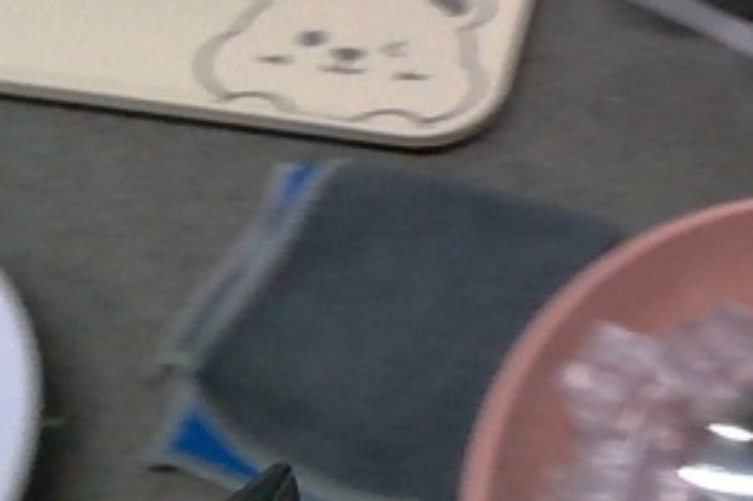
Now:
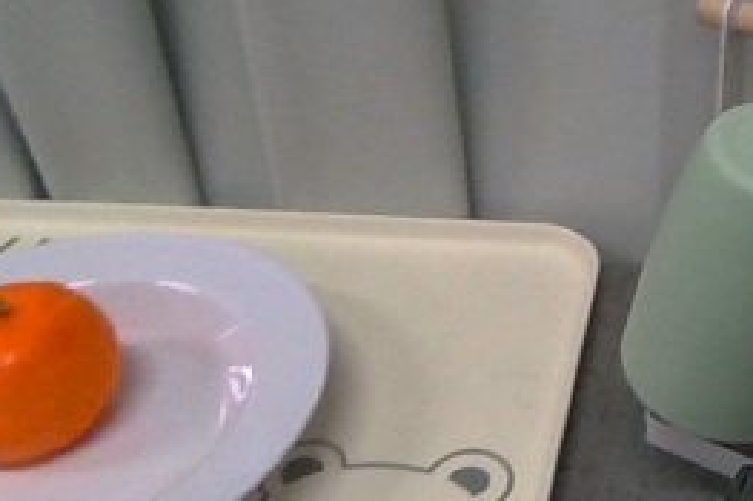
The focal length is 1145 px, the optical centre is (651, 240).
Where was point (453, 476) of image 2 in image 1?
[436, 0]
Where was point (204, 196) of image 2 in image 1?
out of view
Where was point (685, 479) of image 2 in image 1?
[644, 22]
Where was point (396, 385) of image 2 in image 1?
out of view
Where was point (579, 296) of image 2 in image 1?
out of view
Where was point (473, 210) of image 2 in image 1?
out of view
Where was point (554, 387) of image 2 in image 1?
out of view
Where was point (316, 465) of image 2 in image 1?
out of view
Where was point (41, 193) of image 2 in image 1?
out of view
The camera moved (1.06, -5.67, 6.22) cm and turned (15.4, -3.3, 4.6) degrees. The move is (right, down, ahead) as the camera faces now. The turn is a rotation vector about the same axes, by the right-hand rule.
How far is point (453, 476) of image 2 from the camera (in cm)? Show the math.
Same point in image 1: (436, 0)
Lens distortion: small
Corrected for the turn = (436, 0) rotated by (-15.4, 3.3, -4.6) degrees = (501, 327)
Parallax in y = 327 - 476 = -149 px
Pixels from centre = 327 - 240 = 87 px
Depth = (focal length * move down - pixels from centre * move ahead) / parallax = (1145 * (-5.67) - 87 * 6.22) / (-149) = (-6492.15 - 541.14) / (-149) = -7033.29 / (-149) = 47.2 cm
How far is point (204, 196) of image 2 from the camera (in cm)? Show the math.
Same point in image 1: out of view, so can't triangulate
Estimated depth: about 62.5 cm
